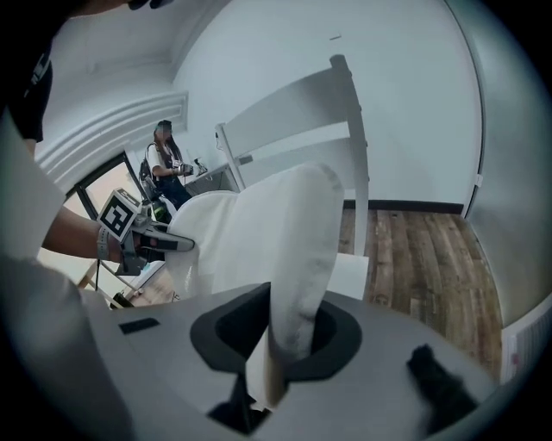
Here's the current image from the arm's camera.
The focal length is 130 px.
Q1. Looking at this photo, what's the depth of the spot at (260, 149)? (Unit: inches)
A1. 53.3 inches.

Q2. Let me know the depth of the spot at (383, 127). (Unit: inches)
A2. 26.0 inches from the camera.

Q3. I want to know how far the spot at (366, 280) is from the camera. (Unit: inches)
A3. The camera is 25.0 inches from the spot at (366, 280).

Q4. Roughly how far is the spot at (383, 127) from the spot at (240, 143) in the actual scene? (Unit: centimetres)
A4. My estimate is 103.1 centimetres.

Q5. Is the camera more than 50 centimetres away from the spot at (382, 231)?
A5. Yep

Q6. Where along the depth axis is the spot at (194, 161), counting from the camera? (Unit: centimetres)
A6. 146.1 centimetres or so.

